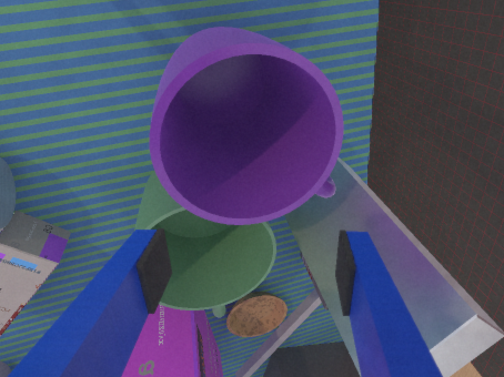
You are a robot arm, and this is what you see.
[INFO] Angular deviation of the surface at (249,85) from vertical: 90°
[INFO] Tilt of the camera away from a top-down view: 34°
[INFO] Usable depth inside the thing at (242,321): 0.012m
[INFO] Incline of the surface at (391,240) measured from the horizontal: 90°
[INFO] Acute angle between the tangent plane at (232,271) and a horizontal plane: 88°
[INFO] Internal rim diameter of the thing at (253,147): 0.075m
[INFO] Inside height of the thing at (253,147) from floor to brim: 0.105m
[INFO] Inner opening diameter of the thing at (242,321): 0.060m
